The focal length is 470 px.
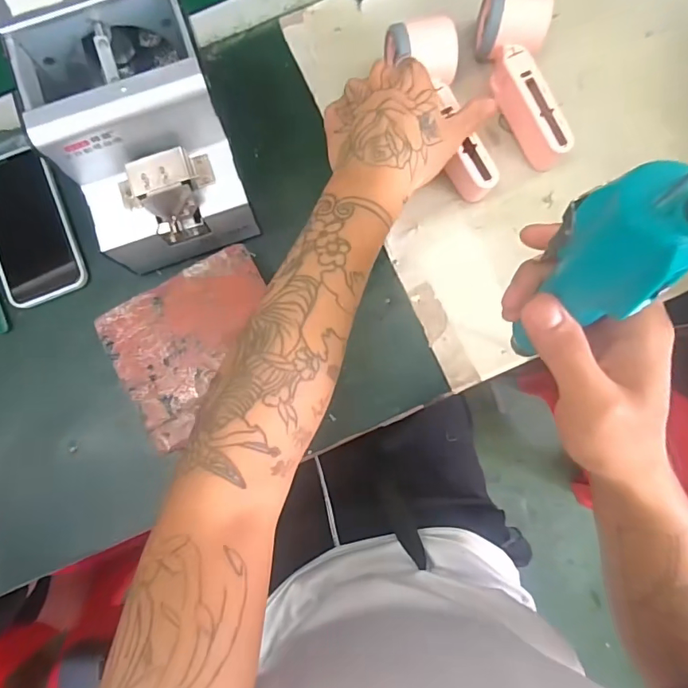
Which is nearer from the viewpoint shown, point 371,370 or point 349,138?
point 349,138

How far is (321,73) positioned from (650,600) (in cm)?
51.2

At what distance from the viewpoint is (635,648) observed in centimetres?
36.9

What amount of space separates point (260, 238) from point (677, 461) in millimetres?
776

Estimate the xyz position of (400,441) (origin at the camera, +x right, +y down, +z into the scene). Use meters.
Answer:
(0.065, 0.115, 0.565)

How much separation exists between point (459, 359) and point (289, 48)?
34.5 centimetres

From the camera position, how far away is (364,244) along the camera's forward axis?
332 millimetres

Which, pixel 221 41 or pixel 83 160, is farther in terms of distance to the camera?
pixel 221 41

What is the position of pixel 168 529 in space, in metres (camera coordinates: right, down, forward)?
(-0.102, 0.107, 0.267)

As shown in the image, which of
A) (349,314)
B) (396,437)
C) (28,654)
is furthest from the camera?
(28,654)

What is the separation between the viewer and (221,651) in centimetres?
23.0

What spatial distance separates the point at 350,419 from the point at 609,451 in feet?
0.707

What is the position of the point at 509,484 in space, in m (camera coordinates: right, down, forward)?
(0.374, 0.319, 1.104)

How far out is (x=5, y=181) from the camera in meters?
0.446

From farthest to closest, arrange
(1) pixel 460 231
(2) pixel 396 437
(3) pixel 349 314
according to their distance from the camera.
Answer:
(2) pixel 396 437
(1) pixel 460 231
(3) pixel 349 314

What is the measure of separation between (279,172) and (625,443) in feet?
1.185

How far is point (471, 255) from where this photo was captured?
44.5cm

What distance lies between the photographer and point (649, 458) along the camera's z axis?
26.5 cm

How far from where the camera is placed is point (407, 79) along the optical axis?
0.352 meters

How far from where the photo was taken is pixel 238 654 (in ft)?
0.779

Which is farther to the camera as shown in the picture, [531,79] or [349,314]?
[531,79]

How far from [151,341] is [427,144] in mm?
272

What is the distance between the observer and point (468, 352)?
43.5 centimetres
